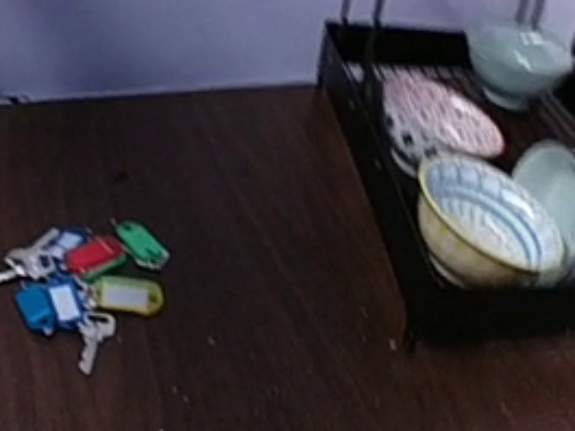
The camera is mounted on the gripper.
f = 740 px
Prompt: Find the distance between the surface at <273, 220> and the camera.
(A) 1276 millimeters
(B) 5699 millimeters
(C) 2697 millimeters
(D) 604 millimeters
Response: D

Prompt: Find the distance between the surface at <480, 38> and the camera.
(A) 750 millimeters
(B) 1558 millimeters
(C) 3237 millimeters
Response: A

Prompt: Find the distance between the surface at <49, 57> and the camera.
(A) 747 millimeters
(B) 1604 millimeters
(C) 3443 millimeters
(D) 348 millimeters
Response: A

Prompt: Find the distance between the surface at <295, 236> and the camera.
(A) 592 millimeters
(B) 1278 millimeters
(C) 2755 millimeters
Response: A

